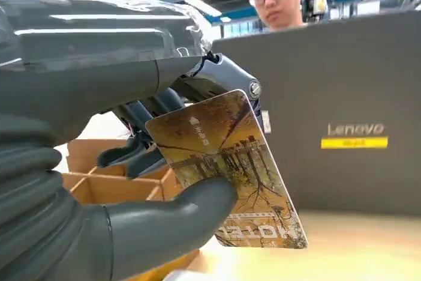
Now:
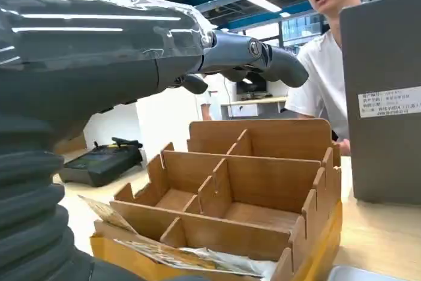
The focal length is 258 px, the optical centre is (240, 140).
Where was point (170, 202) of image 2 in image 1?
hidden
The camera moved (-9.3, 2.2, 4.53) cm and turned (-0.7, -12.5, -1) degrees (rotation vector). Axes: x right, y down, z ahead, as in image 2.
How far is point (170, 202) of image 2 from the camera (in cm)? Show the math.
Match in image 1: hidden, so can't triangulate
Depth by eye ≈ 33.3 cm
